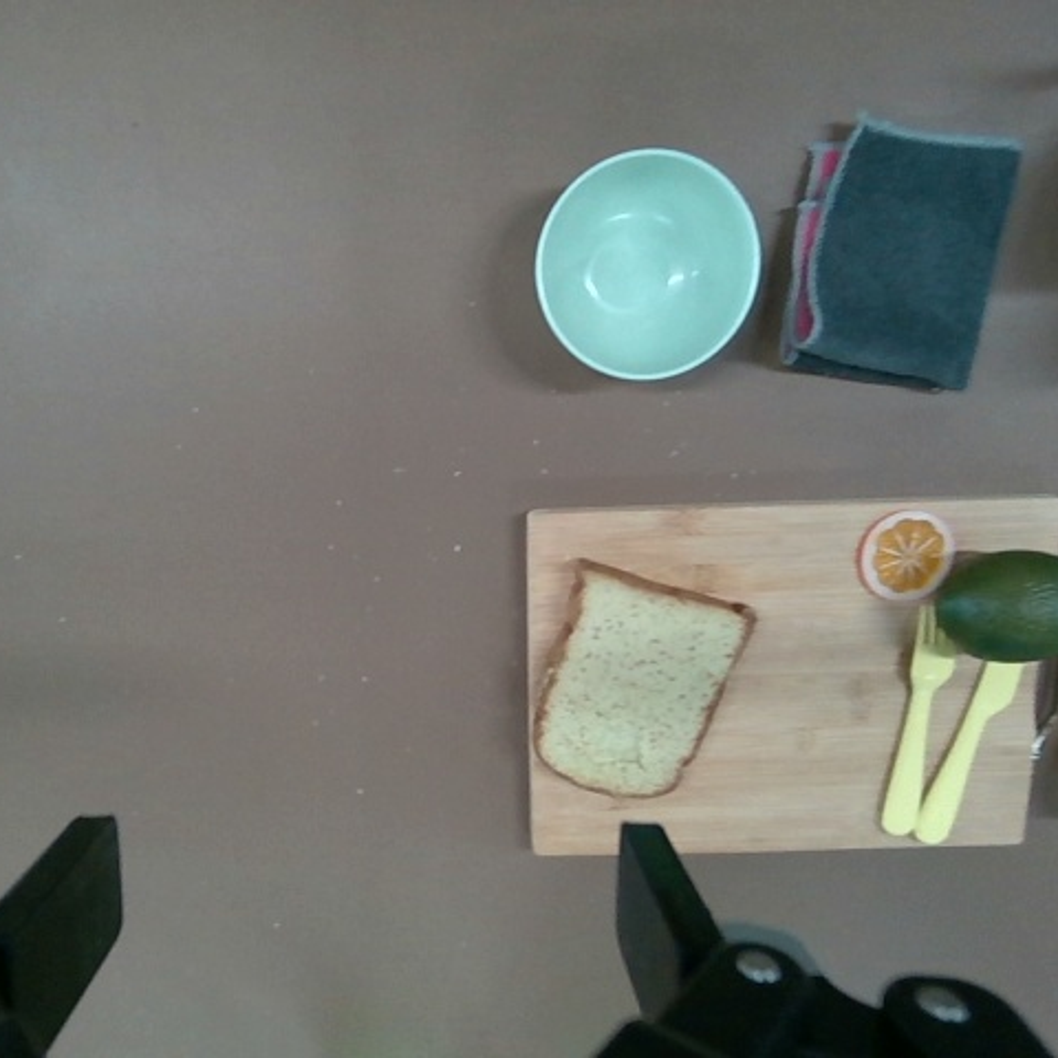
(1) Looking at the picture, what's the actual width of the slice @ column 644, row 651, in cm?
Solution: 10.8
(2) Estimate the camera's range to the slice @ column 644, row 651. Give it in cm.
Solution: 53.2
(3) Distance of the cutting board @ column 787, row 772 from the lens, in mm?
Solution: 561
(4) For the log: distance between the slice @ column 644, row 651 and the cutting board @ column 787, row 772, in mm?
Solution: 136
